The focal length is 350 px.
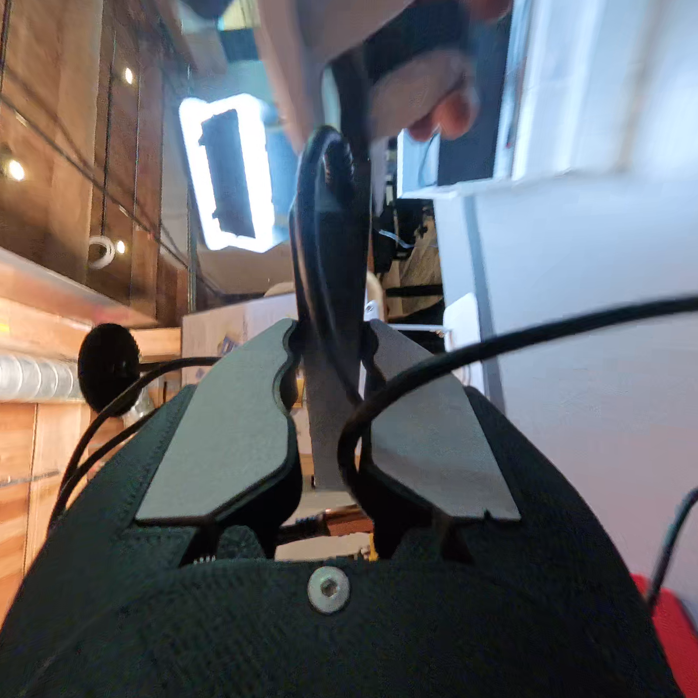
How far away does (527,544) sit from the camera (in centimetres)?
6.1

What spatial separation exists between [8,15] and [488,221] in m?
4.49

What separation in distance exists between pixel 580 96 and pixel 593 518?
0.36 metres

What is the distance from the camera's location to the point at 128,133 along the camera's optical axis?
14.292 ft

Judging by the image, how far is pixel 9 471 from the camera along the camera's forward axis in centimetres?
250.3

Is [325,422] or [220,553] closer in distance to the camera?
[220,553]

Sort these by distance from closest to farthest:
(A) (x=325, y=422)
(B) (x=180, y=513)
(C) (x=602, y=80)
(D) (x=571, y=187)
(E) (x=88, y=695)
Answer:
(E) (x=88, y=695) < (B) (x=180, y=513) < (A) (x=325, y=422) < (C) (x=602, y=80) < (D) (x=571, y=187)

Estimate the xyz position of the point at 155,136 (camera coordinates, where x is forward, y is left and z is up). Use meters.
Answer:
(4.792, 2.736, 2.977)

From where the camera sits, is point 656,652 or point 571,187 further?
point 571,187

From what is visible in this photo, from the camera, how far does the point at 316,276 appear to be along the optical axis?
10.2cm

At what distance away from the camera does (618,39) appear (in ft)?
0.87

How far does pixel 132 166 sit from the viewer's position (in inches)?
174.11

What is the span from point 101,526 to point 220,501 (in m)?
0.02

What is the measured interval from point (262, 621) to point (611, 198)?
1.137 feet

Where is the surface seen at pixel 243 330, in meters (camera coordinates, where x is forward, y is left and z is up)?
(0.676, 0.210, 0.035)

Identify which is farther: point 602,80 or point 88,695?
point 602,80

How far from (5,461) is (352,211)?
3.58 m

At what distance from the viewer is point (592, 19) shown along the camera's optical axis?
27.7 cm

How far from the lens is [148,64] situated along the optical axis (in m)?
4.71

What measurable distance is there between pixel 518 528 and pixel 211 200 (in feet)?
1.99

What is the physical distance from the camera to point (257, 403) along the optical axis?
8.7 centimetres

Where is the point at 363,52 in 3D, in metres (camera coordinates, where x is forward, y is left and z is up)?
(0.161, -0.006, 0.135)

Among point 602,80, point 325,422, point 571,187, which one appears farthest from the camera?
point 571,187
